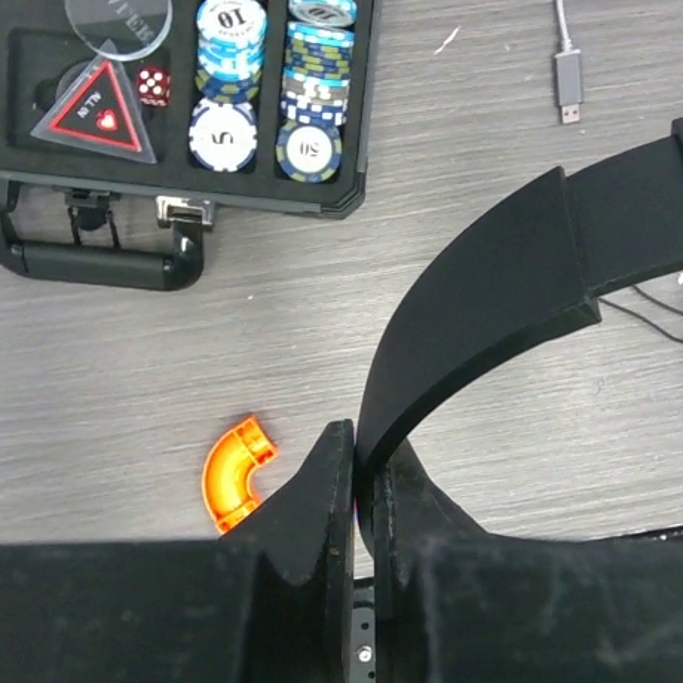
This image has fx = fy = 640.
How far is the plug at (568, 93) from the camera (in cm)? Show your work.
Actual size ≈ 4.8 cm
Opposite edges: (567, 49), (570, 122)
Size in the image = √((570 − 567)² + (122 − 49)²) = 73 px
Distance = focal length × actual size ÷ size in the image = 640 × 4.8 ÷ 73 = 42.1 cm
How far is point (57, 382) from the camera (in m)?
0.441
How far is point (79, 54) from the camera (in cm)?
37.1
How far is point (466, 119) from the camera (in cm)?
44.5
